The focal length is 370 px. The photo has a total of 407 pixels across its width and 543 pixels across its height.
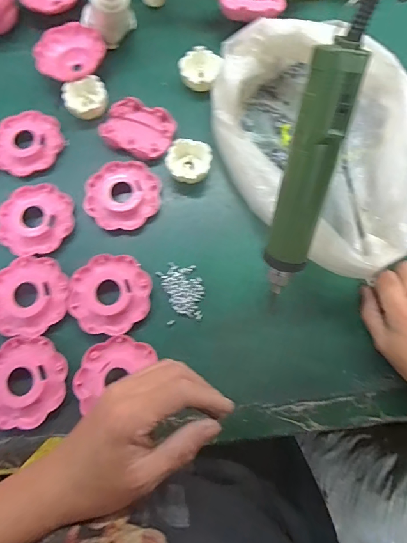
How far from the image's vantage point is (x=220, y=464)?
395mm

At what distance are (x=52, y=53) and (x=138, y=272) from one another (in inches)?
12.28

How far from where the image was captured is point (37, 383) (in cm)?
36.7

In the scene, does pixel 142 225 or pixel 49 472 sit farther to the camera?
pixel 142 225

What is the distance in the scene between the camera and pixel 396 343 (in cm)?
36.4

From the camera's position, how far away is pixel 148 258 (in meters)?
0.410

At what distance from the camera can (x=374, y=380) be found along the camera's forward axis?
392 mm

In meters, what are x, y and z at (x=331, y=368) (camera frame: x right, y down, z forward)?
(0.130, 0.096, 0.390)

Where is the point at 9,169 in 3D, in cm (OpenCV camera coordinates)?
(-23.4, -12.5, 42.9)

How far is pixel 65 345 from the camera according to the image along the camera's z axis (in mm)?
386

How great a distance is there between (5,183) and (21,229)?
68 mm

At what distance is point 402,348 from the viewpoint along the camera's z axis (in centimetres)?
36.0

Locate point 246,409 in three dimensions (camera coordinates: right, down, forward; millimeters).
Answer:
(43, 136, 383)

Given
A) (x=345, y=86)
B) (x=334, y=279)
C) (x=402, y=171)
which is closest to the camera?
(x=345, y=86)

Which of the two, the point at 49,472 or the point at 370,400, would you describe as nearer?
the point at 49,472

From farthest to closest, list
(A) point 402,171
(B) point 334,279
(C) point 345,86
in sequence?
(B) point 334,279 > (A) point 402,171 > (C) point 345,86

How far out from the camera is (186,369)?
0.285m

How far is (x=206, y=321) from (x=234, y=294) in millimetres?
42

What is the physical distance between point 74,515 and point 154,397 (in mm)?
91

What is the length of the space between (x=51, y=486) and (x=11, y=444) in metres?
0.146

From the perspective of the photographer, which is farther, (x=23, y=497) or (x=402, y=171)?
(x=402, y=171)

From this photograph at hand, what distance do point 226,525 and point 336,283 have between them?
0.814 ft

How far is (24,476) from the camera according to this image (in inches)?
10.58
